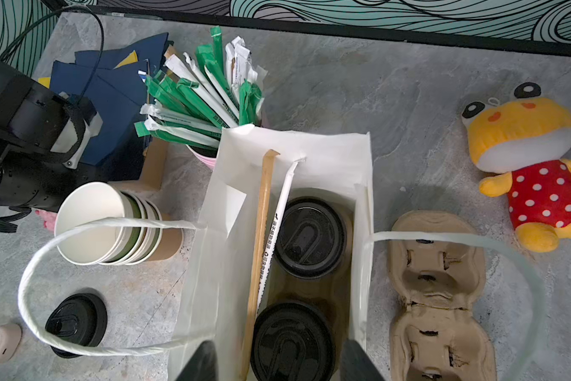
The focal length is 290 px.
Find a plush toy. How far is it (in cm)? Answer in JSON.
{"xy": [522, 134], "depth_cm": 36.0}
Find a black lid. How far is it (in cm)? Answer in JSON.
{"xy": [292, 350], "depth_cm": 27.7}
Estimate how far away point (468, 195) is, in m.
0.427
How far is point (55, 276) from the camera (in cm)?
50.4
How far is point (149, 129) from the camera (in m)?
0.290
